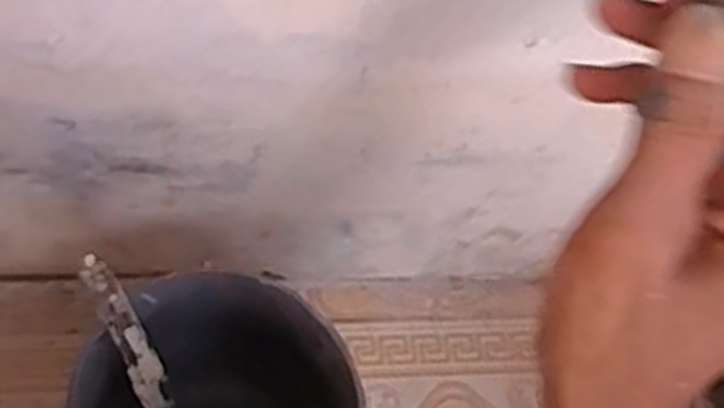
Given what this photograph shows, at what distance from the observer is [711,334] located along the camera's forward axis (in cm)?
25.6

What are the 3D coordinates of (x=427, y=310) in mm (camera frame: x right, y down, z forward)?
(54, 90, 800)

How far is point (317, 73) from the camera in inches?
19.22

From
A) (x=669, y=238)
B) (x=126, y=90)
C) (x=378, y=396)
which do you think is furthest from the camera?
(x=378, y=396)

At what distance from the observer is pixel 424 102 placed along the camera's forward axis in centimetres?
52.6

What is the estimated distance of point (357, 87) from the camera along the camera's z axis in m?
0.506

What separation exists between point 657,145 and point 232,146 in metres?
0.358

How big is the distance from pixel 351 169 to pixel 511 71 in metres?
0.148

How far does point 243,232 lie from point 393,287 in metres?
0.169

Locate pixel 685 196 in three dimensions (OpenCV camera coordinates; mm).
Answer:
(83, -2, 248)

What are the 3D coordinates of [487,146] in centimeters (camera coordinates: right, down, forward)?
(7.6, -3.6, 57.5)

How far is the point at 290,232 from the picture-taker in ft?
2.304

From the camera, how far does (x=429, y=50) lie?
47.5 centimetres

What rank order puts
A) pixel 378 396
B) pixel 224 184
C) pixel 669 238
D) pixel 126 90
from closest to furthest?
pixel 669 238, pixel 126 90, pixel 224 184, pixel 378 396

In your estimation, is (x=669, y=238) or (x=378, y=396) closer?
(x=669, y=238)

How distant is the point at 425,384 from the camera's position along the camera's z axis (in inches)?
30.54

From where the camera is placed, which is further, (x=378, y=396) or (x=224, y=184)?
(x=378, y=396)

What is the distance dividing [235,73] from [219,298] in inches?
7.50

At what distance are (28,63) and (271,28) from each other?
132 millimetres

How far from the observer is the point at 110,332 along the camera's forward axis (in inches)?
22.42

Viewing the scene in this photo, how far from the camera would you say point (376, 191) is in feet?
2.100

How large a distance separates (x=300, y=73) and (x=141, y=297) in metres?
0.197
